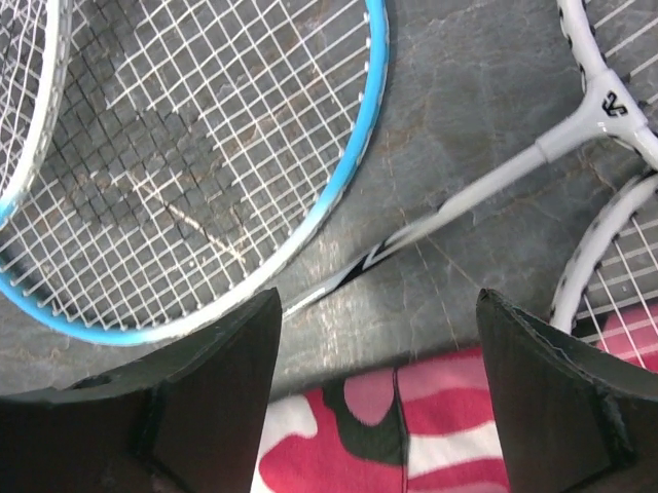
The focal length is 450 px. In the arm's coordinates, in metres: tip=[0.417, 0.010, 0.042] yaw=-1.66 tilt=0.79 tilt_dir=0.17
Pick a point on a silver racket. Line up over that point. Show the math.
Silver racket: pixel (8, 35)
Spot straight below the gripper: (398, 280)
Offset right in the image ≈ -0.176 m
Offset up in the image ≈ 0.104 m
Image right, in the arm's axes = (cos(yaw), sin(yaw)) = (cos(-1.66), sin(-1.66)) = (-0.089, -0.996)
Image up, in the arm's axes = (-sin(yaw), cos(yaw)) = (0.996, -0.089)
Move = offset right × image right + offset up × image up = -0.176 × (-0.089, -0.996) + 0.104 × (0.996, -0.089) = (0.119, 0.166) m
New position = tip + move = (0.417, 0.010) + (0.119, 0.166) = (0.536, 0.176) m
Distance to move = √(0.119² + 0.166²) = 0.204 m
Already lined up (within 0.02 m)? 0.204 ≥ 0.02, so no
